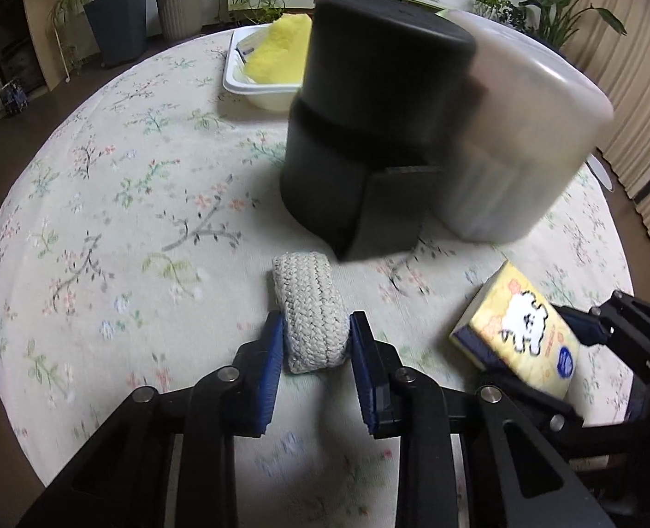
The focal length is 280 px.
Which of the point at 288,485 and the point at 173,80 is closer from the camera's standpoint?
the point at 288,485

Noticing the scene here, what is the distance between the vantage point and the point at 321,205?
0.14m

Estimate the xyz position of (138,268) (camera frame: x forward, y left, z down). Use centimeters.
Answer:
(13.0, 9.9, 0.4)

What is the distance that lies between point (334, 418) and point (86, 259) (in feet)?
0.53

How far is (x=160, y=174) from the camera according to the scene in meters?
0.16

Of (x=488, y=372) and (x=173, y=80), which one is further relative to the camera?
(x=173, y=80)

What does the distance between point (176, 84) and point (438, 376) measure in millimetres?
327

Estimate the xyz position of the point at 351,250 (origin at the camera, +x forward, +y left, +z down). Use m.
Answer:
(0.144, -0.013, -0.007)

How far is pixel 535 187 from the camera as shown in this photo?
122 millimetres

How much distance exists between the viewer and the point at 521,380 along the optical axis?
0.328ft

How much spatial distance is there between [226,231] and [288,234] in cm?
3.4

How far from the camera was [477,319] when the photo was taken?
0.11 metres

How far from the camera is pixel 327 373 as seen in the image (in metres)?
0.12

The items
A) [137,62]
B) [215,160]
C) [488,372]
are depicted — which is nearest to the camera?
[488,372]

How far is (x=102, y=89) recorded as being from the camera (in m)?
0.21

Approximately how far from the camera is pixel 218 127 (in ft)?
0.62

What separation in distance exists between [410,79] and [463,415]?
0.11 m

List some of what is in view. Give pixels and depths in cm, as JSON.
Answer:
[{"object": "fluffy yellow cloth", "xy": [281, 45], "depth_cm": 16.6}, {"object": "translucent white lidded box", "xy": [516, 137], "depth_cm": 9.8}, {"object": "white tray", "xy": [243, 85], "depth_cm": 16.6}, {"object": "floral tablecloth", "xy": [133, 211], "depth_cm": 14.5}, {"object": "black cylindrical container", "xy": [364, 137], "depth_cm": 10.1}]
